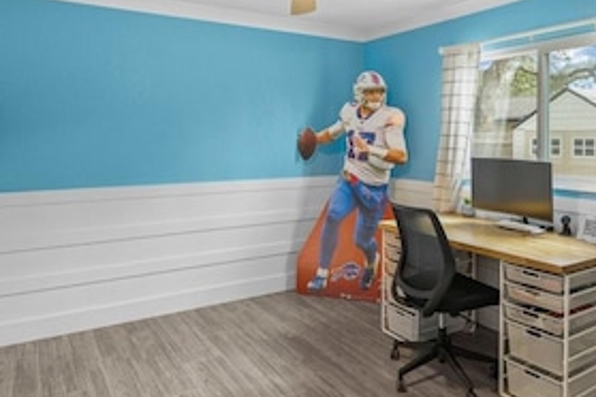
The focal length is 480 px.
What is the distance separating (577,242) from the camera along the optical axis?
261 centimetres

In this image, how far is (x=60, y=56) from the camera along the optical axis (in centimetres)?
331

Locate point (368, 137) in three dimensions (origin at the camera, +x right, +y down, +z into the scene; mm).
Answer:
(591, -519, 3875)

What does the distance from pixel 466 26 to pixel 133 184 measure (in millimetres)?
2759

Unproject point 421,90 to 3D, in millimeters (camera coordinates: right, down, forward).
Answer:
(1075, -944, 3998)

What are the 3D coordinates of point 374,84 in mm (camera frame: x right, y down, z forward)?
(630, -935, 3760)

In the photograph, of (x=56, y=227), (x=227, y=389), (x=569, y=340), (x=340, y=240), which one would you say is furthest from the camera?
(x=340, y=240)

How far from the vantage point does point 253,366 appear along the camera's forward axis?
9.68 ft

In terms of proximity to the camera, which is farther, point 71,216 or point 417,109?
point 417,109

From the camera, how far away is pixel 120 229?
3615 millimetres

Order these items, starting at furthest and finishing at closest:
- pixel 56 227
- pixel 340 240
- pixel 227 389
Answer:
1. pixel 340 240
2. pixel 56 227
3. pixel 227 389

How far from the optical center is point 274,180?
4226mm

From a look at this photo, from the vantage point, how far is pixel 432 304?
97.7 inches

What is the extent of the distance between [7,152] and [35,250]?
0.66 m

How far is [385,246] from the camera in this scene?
129 inches

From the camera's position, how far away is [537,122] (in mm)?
3125

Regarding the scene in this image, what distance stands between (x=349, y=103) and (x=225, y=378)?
8.07ft

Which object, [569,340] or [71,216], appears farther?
[71,216]

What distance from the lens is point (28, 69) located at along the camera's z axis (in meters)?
3.23

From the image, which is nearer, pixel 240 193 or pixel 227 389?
pixel 227 389

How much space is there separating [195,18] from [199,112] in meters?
0.73

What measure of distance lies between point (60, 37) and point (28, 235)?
1.34 metres

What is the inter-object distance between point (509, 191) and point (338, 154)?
6.23 feet
